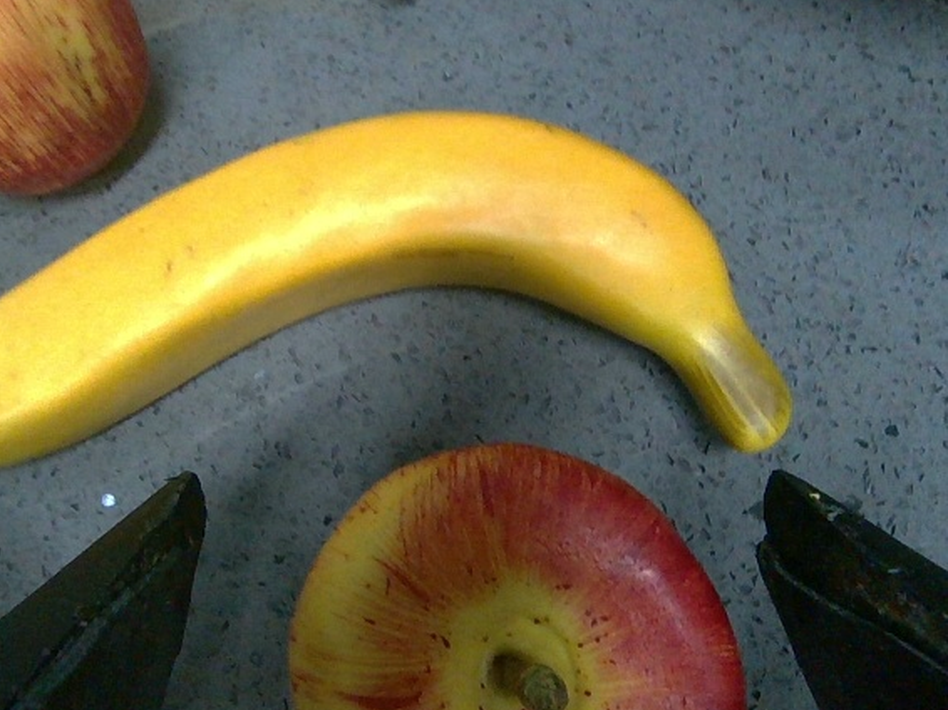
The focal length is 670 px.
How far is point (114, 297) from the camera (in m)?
0.14
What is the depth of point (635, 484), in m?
0.15
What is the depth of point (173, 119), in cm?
20.0
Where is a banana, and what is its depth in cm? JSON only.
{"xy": [350, 211], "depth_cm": 14.2}
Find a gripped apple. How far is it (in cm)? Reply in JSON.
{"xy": [503, 588], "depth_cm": 8.3}
